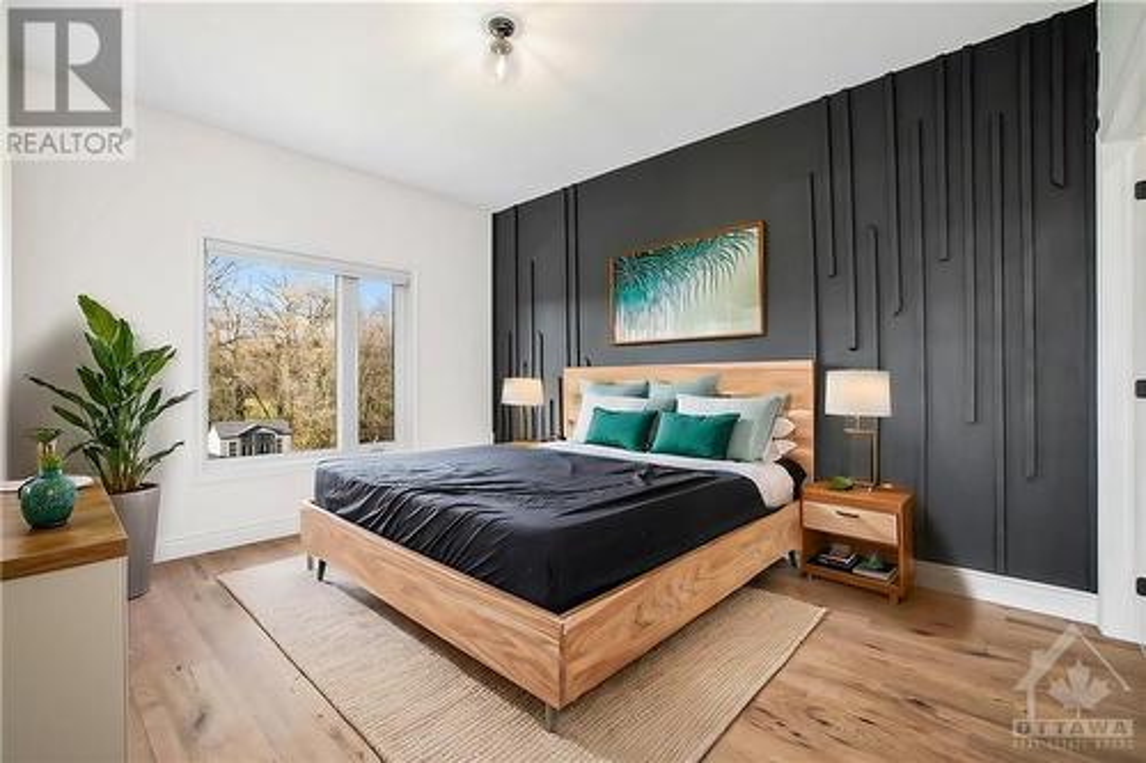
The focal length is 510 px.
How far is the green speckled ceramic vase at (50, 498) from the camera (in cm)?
113.0
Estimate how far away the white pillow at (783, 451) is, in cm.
312.1
